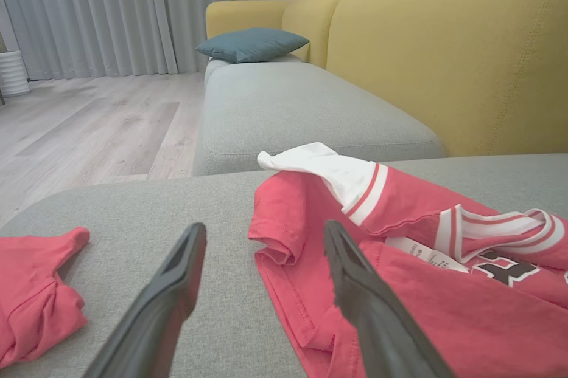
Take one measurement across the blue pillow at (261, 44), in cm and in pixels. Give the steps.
Real size ≈ 66.1 cm
Endpoints: (196, 49), (309, 41)
Apparent size = √((309 - 196)² + (49 - 41)²) = 113 px
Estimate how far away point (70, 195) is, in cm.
41.0
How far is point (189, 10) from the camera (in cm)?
317.5
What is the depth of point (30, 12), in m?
2.970
